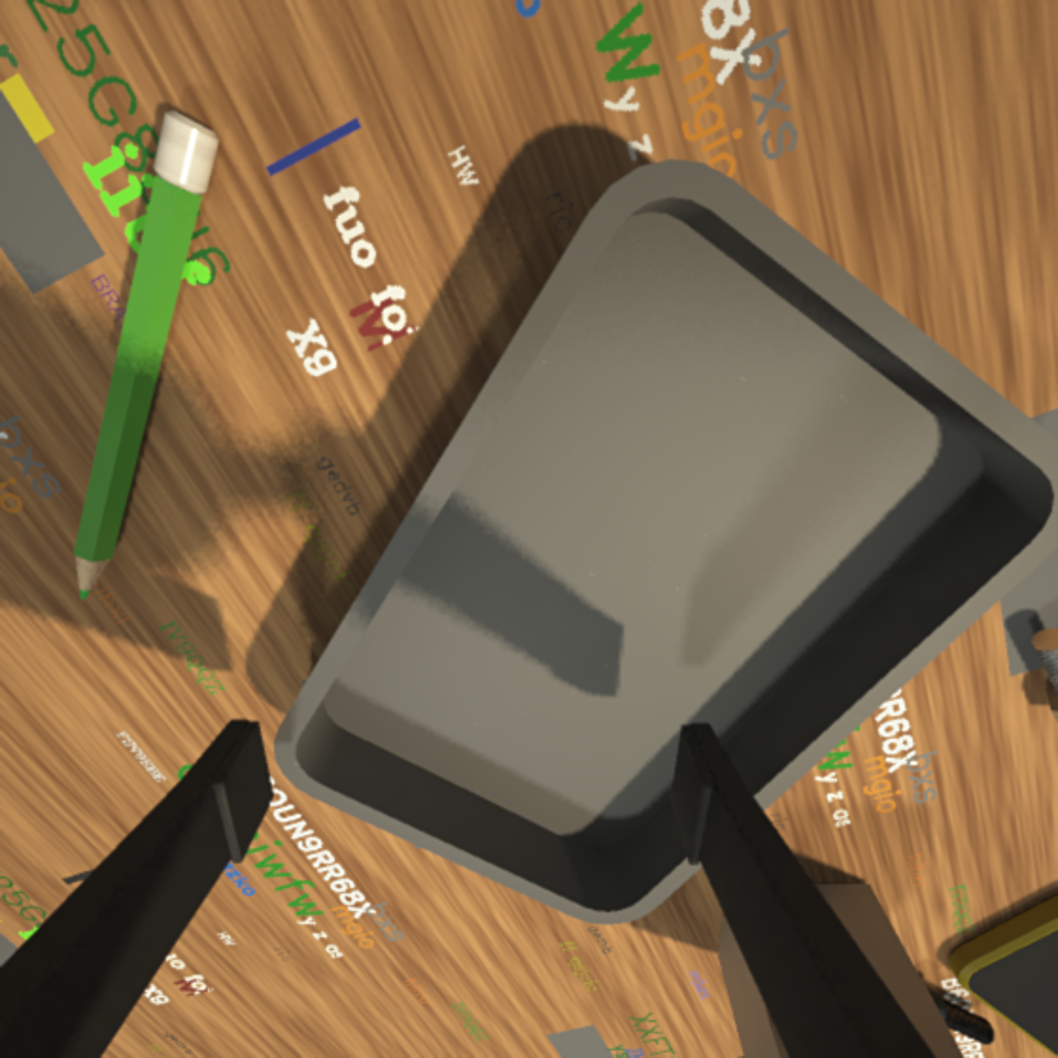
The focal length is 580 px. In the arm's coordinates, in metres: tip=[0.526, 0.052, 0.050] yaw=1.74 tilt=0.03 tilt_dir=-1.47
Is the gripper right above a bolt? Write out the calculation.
Bolt: pixel (962, 1019)
Going straight down, the gripper lands at: (484, 684)
Gap right in the picture ~ 0.164 m
Gap up in the picture ~ -0.128 m
Picture right, in the arm's axes = (cos(yaw), sin(yaw)) = (cos(1.74), sin(1.74)) = (-0.168, 0.986)
Picture up, in the arm's axes = (-sin(yaw), cos(yaw)) = (-0.986, -0.168)
Move = gap right * picture right + gap up * picture up = 0.164 * (-0.168, 0.986) + (-0.128) * (-0.986, -0.168) = (0.099, 0.183) m
Target = tip + move = (0.526, 0.052) + (0.099, 0.183) = (0.625, 0.235) m
Distance to move = sqrt(0.099**2 + 0.183**2) = 0.208 m
Lined up (within 0.02 m)? 0.208 >= 0.02, so no
